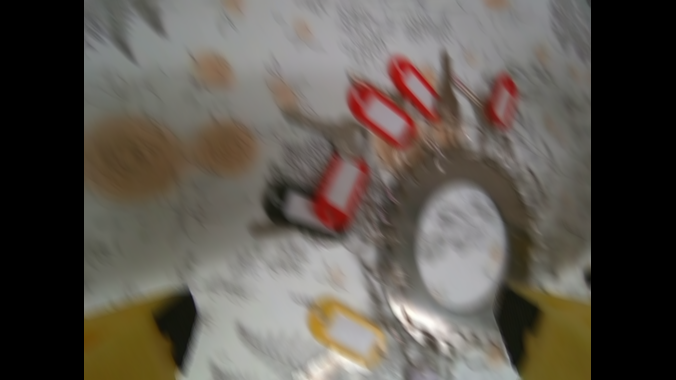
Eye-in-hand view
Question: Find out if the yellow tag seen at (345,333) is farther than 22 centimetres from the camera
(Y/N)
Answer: N

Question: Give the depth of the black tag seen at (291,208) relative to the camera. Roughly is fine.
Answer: 16 centimetres

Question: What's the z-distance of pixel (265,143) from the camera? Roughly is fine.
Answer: 16 centimetres

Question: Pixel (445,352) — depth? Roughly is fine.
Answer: 20 centimetres

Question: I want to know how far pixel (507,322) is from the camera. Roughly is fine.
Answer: 9 centimetres

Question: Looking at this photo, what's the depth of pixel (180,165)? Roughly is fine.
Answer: 14 centimetres

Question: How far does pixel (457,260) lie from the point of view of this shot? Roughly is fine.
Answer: 21 centimetres

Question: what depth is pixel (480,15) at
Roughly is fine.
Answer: 24 centimetres

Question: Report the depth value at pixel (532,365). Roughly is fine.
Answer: 8 centimetres

